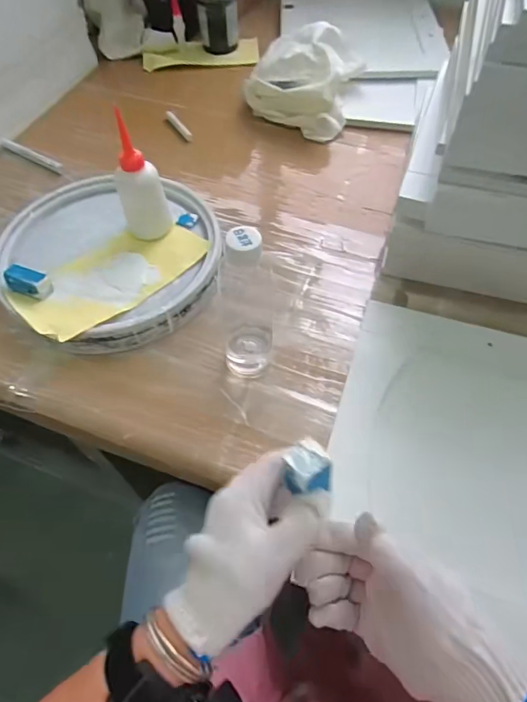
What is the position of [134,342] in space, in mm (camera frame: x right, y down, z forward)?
(-154, -10, 539)

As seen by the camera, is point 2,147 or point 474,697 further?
point 2,147

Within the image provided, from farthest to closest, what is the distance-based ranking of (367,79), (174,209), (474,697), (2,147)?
(367,79)
(2,147)
(174,209)
(474,697)

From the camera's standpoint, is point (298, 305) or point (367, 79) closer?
point (298, 305)

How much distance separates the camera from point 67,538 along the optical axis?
53.39 inches

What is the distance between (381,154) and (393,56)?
0.965 feet

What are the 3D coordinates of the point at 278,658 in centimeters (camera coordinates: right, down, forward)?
(1.9, 36.8, 53.9)

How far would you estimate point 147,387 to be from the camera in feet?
1.74

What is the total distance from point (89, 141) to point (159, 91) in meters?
0.20

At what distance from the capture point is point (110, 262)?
0.60 metres

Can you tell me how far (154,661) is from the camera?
287 mm

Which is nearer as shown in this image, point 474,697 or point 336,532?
point 474,697

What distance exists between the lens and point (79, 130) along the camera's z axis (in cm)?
80.1

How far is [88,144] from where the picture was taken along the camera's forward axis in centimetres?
78.0

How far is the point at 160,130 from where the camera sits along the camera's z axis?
791mm

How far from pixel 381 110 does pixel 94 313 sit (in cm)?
67.3

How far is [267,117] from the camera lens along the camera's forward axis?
802mm

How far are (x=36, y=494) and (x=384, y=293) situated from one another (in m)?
1.22

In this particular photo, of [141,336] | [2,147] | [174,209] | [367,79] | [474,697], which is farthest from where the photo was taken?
[367,79]

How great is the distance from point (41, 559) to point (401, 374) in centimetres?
127.8

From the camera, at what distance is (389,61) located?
867 mm

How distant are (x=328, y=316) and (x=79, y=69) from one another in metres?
0.74

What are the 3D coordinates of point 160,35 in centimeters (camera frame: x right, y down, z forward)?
(-22.3, -68.3, 97.5)
